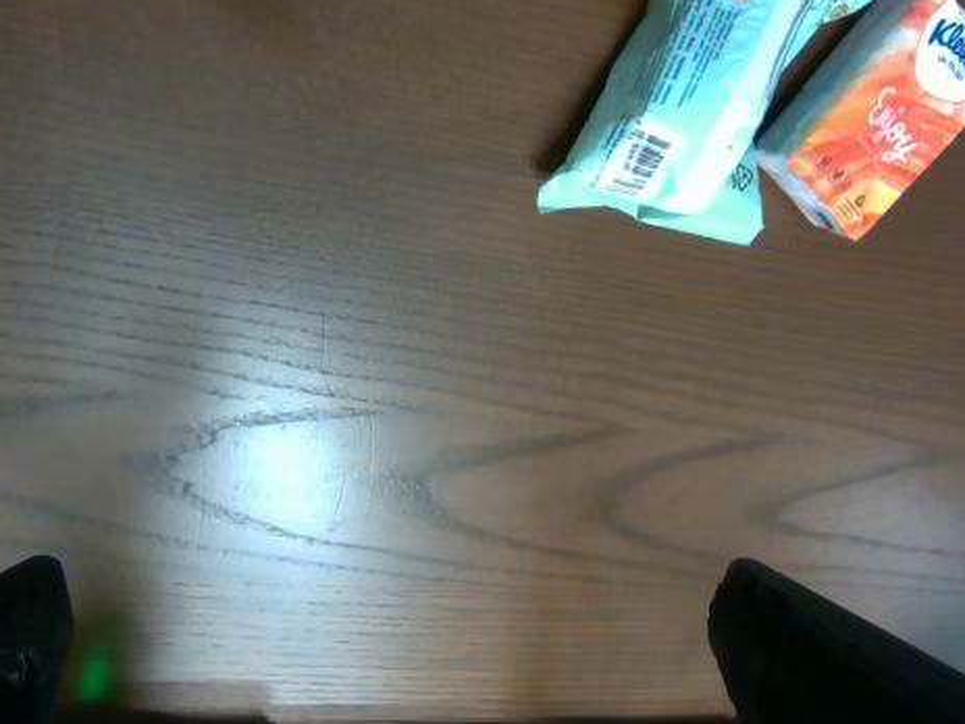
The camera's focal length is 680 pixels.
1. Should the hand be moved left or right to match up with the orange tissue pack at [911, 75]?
right
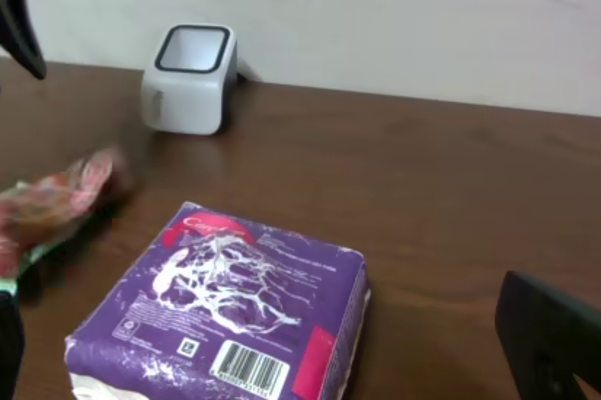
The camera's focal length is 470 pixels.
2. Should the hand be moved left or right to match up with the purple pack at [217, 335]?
left
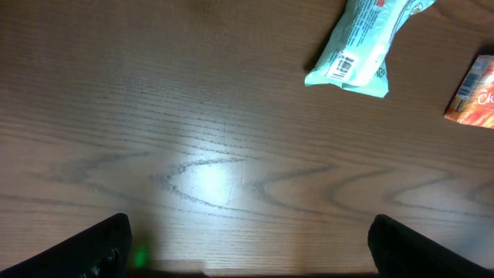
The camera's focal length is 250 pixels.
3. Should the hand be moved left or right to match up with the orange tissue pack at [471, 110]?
right
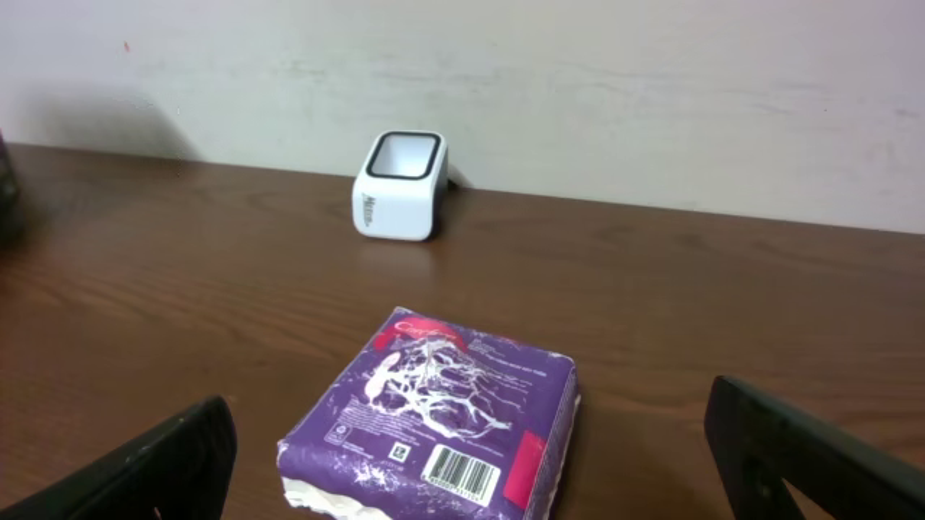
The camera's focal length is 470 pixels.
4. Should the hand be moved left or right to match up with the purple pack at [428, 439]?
left
